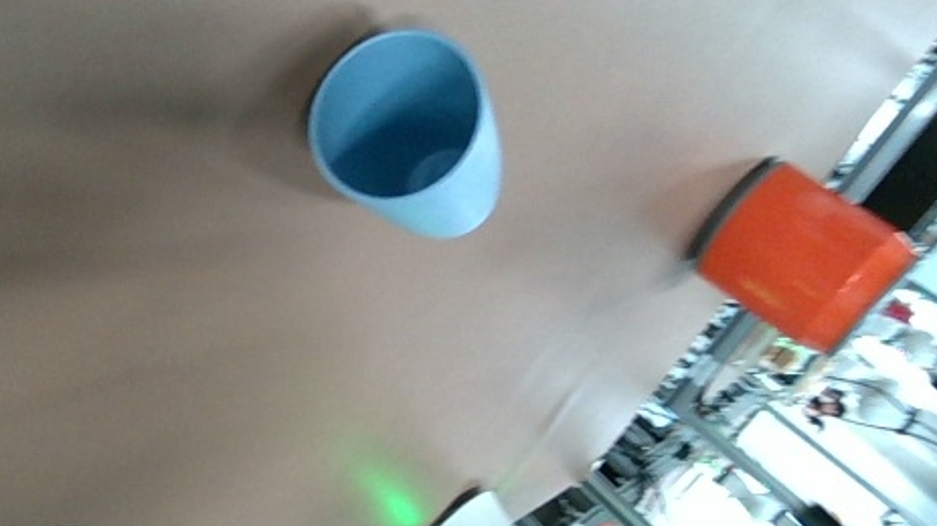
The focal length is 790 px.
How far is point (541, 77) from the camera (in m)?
0.48
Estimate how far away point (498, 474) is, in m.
1.07
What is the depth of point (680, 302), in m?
1.18
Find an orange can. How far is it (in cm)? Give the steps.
Location: (790, 247)
Opposite edges: (759, 317), (841, 196)
Span in the image = sqrt((841 - 759)**2 + (317 - 196)**2) = 146 px
Physical span ~ 17.3 cm
Depth = focal length * physical span / span in the image = 790 * 17.3 / 146 = 93.6 cm
